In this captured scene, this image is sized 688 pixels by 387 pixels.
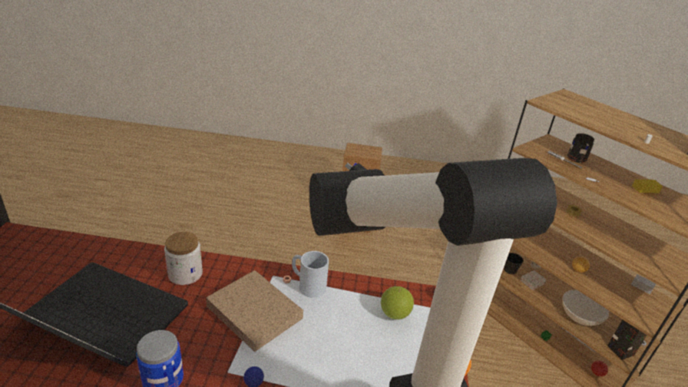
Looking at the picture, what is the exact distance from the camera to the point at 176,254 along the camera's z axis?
1.219 metres

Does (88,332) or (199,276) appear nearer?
(88,332)

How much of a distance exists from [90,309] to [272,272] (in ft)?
1.464

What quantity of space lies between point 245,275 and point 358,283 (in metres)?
0.308

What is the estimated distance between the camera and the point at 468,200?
59.3 centimetres

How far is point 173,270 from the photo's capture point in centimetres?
124.7

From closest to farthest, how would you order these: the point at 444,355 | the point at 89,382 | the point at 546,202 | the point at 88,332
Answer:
the point at 546,202 < the point at 444,355 < the point at 89,382 < the point at 88,332

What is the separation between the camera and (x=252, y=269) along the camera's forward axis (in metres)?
1.348

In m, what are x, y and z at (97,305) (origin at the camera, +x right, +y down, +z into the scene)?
(-0.589, 0.267, 1.180)

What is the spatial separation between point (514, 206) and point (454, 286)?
6.28 inches

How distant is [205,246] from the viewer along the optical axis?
8.701 feet

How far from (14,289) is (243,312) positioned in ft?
1.885

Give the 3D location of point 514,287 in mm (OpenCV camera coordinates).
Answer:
(784, 432, 2262)

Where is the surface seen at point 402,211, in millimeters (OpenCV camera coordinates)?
(84, 26, 708)

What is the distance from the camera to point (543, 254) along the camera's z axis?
214.3 cm

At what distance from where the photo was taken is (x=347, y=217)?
2.621ft

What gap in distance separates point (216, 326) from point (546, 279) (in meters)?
1.714

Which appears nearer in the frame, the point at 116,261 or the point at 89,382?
the point at 89,382

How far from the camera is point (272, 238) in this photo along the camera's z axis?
2757 mm

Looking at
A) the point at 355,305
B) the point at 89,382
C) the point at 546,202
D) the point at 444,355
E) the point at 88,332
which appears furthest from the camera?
the point at 355,305

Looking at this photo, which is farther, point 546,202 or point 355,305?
point 355,305

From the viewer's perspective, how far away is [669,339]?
7.814ft

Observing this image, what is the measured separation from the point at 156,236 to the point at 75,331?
5.350ft
